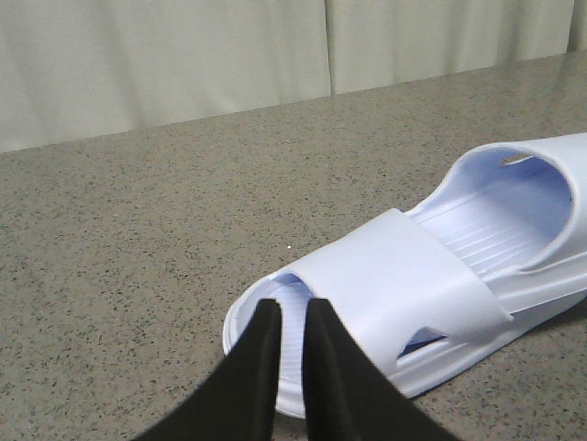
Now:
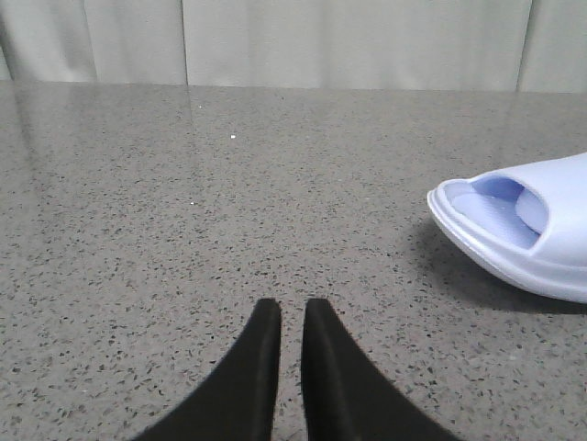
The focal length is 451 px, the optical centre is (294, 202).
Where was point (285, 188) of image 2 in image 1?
[86, 312]
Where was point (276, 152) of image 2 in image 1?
[77, 250]
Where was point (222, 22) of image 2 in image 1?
out of view
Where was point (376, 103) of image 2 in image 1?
[194, 140]
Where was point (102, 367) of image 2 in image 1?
out of view
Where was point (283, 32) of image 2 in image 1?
[69, 78]
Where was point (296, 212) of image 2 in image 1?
[98, 351]
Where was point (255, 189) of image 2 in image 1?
[48, 325]
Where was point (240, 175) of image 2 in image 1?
[30, 305]
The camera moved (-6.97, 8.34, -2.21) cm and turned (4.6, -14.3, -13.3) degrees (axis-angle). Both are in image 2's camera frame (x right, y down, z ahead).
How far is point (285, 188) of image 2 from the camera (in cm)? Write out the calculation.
Match in image 1: (86, 312)
Lens distortion: small
With the camera's turn undone = (86, 312) rotated by (-4.6, 14.3, 13.3) degrees = (186, 305)
Parallax in y = 305 - 188 = 117 px
Pixels from centre = 305 - 202 = 103 px
Depth = (focal length · move down - pixels from centre · move ahead) / parallax = (451 · 8.34 - 103 · (-2.21)) / 117 = (3761.34 - (-227.63)) / 117 = 3988.97 / 117 = 34.1 cm
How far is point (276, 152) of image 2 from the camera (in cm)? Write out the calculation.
Match in image 1: (77, 250)
Lens distortion: small
With the camera's turn undone = (77, 250) rotated by (-4.6, 14.3, 13.3) degrees = (193, 246)
Parallax in y = 246 - 152 = 94 px
Pixels from centre = 246 - 202 = 44 px
Depth = (focal length · move down - pixels from centre · move ahead) / parallax = (451 · 8.34 - 44 · (-2.21)) / 94 = (3761.34 - (-97.24)) / 94 = 3858.58 / 94 = 41.0 cm
